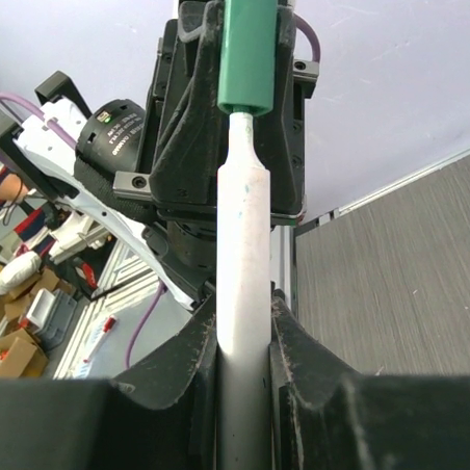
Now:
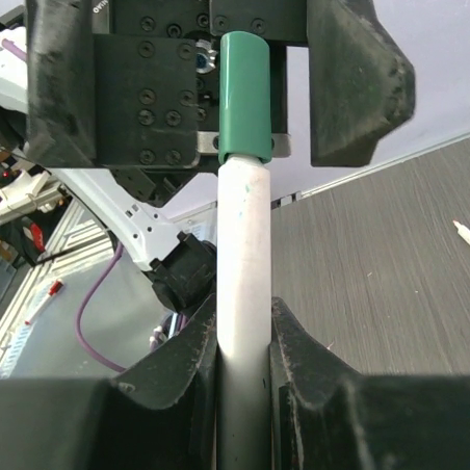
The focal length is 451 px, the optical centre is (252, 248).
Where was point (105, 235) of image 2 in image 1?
[150, 268]
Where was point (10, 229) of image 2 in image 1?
[66, 267]
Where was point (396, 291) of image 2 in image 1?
[445, 308]
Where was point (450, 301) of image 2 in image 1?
out of view
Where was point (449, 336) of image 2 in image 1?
out of view
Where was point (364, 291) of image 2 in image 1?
[411, 310]
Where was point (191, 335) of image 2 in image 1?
on the gripper
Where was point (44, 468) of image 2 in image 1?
on the gripper
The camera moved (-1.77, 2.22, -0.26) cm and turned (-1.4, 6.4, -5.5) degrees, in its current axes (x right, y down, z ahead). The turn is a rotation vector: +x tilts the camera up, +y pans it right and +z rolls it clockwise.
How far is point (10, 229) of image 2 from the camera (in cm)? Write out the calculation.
In image 1: (66, 267)
Lens distortion: small
Corrected for the turn = (66, 267) rotated by (1.4, -6.4, 5.5) degrees = (4, 235)
Parallax in x = 4 - 10 = -6 px, too small to triangulate
Depth ≈ 153.1 cm
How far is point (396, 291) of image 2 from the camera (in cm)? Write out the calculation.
In image 1: (445, 308)
Lens distortion: small
Corrected for the turn = (445, 308) rotated by (1.4, -6.4, 5.5) degrees = (382, 310)
Parallax in y = 310 - 291 = 19 px
Pixels from centre = 310 - 248 = 62 px
Depth = (focal length · move down - pixels from centre · move ahead) / parallax = (451 · 2.22 - 62 · (-0.26)) / 19 = (1001.22 - (-16.12)) / 19 = 1017.34 / 19 = 53.5 cm
